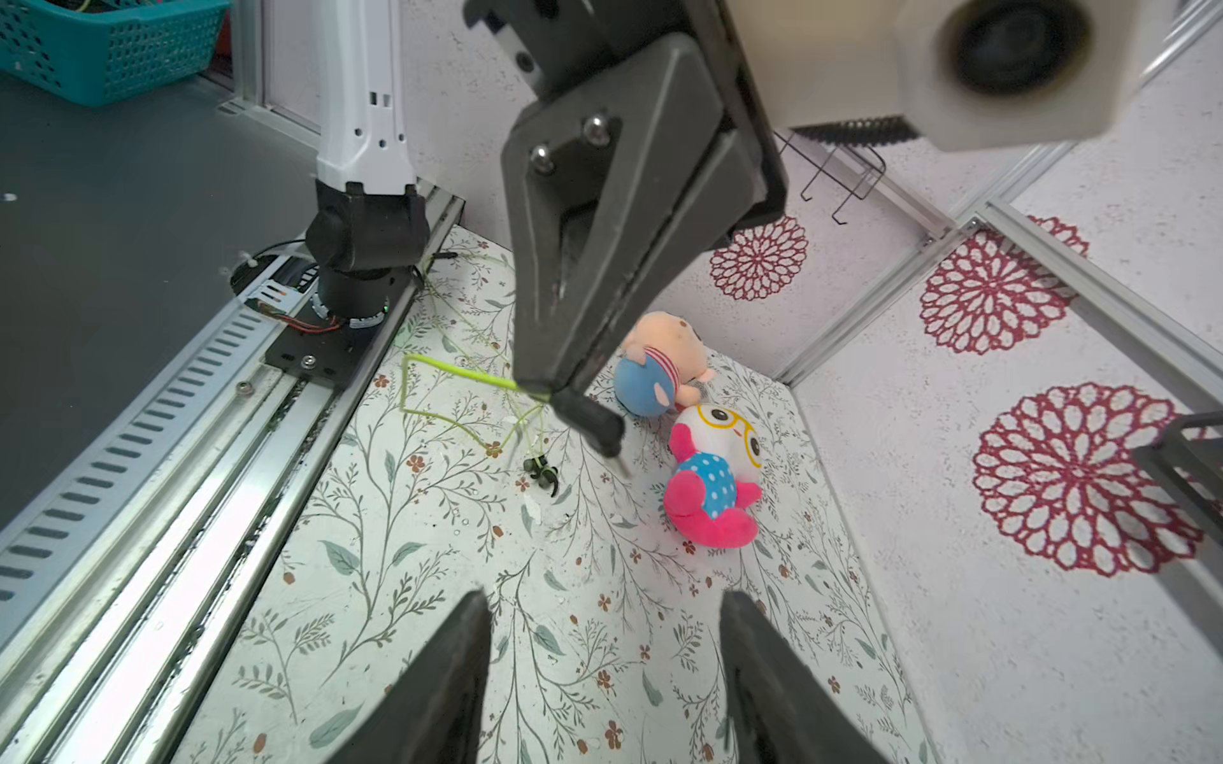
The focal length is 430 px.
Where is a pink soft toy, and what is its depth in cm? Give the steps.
Position in the image: (715, 441)
Edges: (707, 546), (721, 406)
Apparent span = √((721 − 707)² + (546 − 406)²) = 141 px
True span ≈ 16.8 cm
Distance = focal length × true span ÷ apparent span = 430 × 16.8 ÷ 141 = 51.2 cm
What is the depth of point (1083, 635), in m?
0.46
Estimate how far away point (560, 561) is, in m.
0.41
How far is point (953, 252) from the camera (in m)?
0.73
